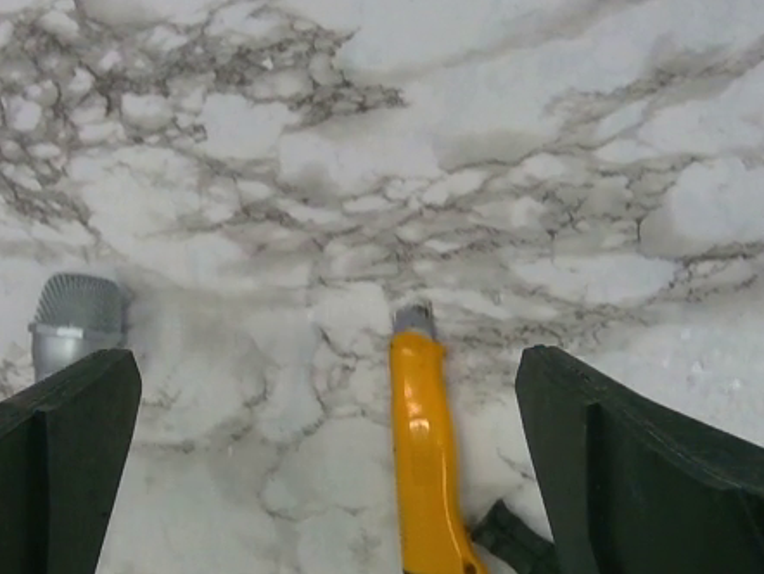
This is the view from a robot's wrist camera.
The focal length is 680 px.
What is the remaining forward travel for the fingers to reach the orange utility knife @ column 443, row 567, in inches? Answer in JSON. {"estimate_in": 0.6}
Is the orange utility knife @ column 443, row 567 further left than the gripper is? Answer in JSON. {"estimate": false}
